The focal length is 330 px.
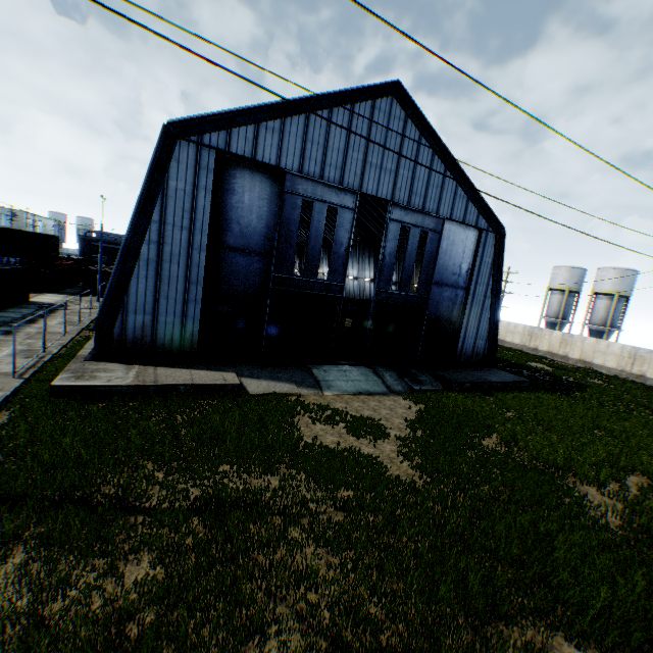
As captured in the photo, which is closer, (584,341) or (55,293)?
(55,293)

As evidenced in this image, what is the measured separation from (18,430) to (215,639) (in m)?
8.51

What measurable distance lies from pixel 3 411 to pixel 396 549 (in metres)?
13.1

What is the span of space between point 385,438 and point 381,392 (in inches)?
232

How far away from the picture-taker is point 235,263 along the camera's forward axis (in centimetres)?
1759

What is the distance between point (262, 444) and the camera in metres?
10.8

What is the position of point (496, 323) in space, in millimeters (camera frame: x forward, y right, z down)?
(26594, 13837, -208)

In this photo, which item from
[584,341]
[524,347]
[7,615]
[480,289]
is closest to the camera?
[7,615]

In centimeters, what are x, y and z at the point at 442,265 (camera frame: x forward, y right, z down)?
(2320, 823, -431)

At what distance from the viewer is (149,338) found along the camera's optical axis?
52.7 feet

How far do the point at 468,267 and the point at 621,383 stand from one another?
21027 millimetres

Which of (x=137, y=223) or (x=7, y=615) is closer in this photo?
(x=7, y=615)

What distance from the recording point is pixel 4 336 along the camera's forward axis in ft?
59.4

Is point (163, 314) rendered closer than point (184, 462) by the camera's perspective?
No

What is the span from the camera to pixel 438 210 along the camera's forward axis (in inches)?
871

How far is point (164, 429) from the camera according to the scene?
1075cm

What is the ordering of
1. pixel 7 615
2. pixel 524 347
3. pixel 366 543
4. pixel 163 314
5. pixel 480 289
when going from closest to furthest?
1. pixel 7 615
2. pixel 366 543
3. pixel 163 314
4. pixel 480 289
5. pixel 524 347

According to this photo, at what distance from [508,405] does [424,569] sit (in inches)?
599

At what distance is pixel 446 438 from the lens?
13797 mm

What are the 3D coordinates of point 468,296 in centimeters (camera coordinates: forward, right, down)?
(2495, 1088, -230)

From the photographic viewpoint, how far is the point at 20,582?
18.4 ft

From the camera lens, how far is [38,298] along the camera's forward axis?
99.1ft

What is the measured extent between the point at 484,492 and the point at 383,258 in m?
14.3
